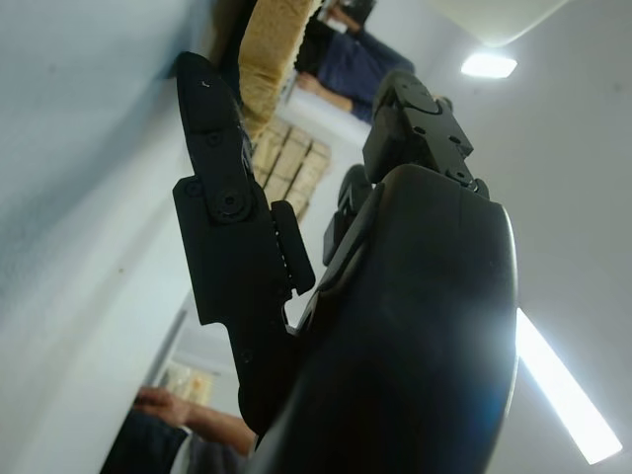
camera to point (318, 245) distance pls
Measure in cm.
378.3 centimetres or so.

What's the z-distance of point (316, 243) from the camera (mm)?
3787 millimetres or so.

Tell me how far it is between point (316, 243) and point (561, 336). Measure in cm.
Close to 248.6 centimetres.

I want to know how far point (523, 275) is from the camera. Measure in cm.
The camera is 233.5 centimetres from point (523, 275).

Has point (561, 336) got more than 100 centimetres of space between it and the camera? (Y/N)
Y

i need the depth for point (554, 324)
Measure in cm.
Maybe 199.9 centimetres.

